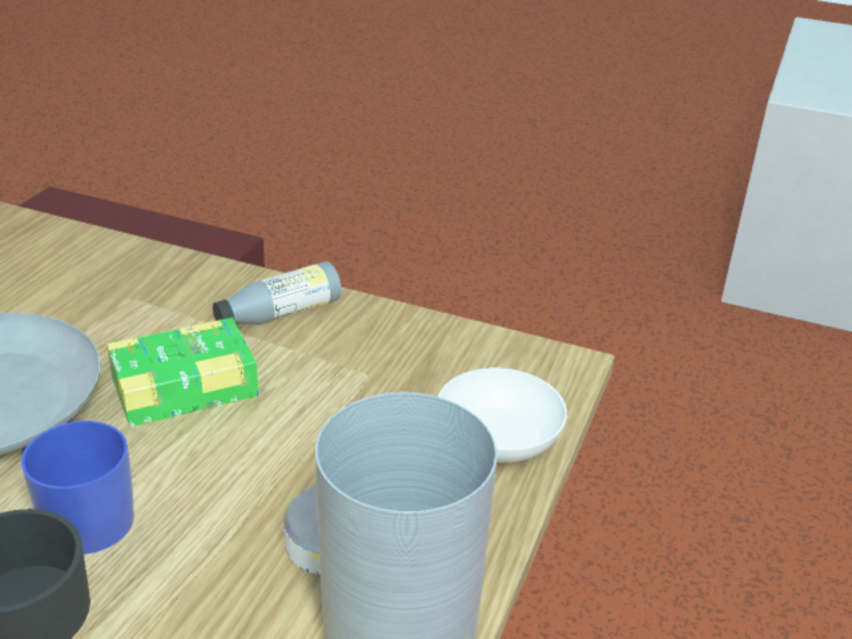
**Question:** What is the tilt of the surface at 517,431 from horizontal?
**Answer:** 0°

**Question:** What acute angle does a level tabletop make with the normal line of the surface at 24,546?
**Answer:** 2°

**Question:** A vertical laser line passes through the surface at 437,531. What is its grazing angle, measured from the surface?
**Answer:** 0°

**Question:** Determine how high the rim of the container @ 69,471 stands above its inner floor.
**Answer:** 0.08 m

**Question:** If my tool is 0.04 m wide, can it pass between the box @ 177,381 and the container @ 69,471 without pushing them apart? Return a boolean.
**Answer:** True

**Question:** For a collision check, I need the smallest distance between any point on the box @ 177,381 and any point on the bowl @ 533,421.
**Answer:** 0.19 m

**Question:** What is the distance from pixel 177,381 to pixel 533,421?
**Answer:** 0.36 m

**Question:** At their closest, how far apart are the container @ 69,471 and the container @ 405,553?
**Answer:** 0.20 m

